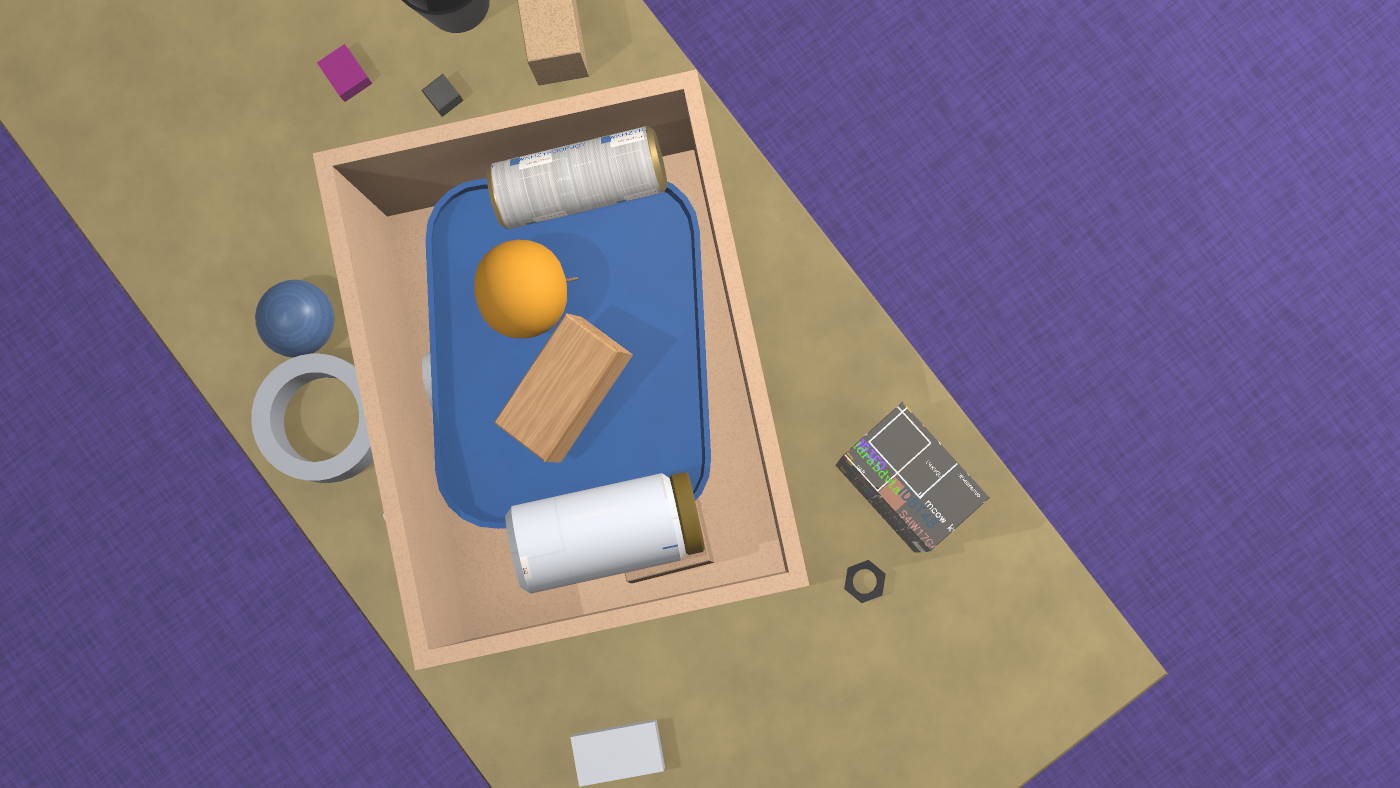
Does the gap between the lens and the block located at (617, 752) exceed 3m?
no
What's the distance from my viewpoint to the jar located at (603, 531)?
~1.46m
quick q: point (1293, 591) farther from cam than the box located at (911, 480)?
yes
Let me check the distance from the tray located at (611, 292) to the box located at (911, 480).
~0.29m
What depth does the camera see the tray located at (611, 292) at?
~1.56m
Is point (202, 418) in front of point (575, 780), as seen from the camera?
no
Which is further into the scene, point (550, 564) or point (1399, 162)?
point (1399, 162)
